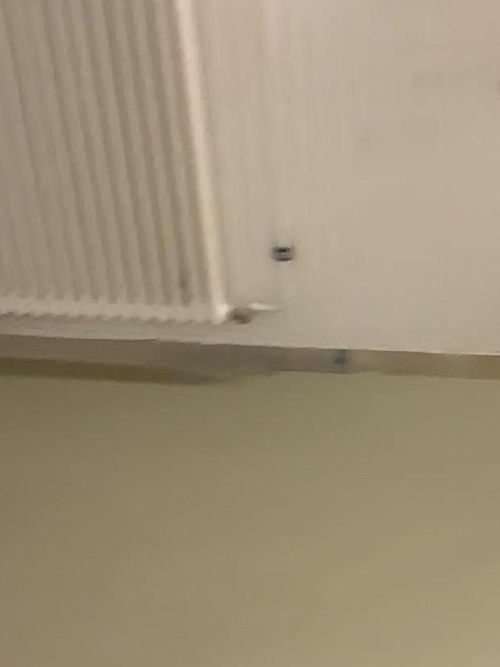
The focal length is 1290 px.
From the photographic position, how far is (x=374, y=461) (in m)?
2.84

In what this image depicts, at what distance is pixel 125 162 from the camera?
307 centimetres

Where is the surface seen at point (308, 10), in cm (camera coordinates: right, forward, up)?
(13, 287, 69)

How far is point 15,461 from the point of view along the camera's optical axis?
2.98 m

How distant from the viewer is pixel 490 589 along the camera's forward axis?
239 centimetres

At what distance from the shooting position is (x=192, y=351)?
330 cm

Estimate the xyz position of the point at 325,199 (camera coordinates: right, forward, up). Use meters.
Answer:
(0.18, 3.04, 0.31)

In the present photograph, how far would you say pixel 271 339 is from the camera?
323cm

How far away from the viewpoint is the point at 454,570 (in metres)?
2.45

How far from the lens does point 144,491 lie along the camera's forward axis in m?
2.81

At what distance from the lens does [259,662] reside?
226cm
